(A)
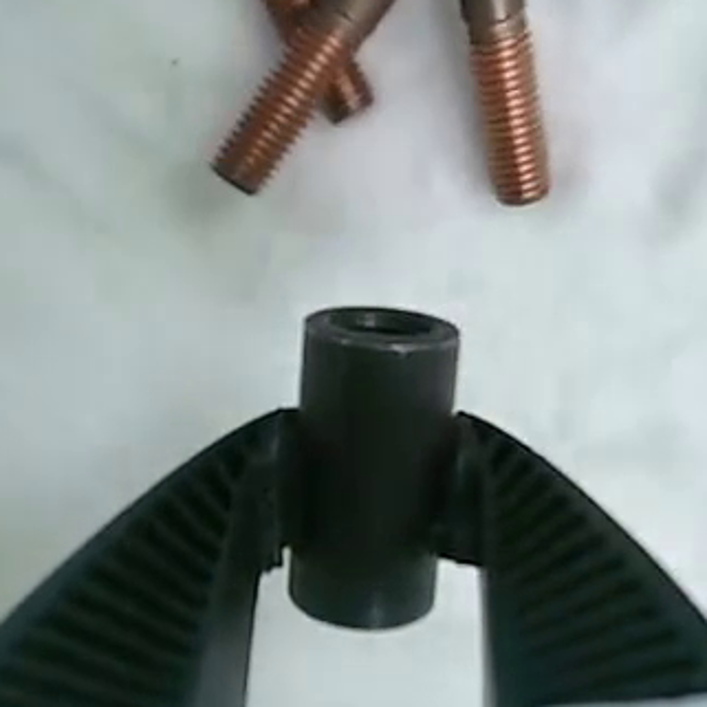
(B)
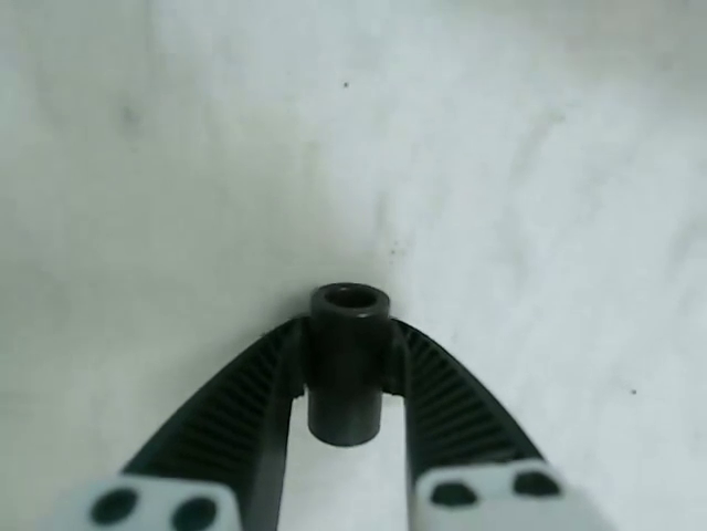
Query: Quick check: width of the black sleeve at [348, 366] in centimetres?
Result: 2 cm
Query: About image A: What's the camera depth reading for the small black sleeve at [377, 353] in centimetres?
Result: 12 cm
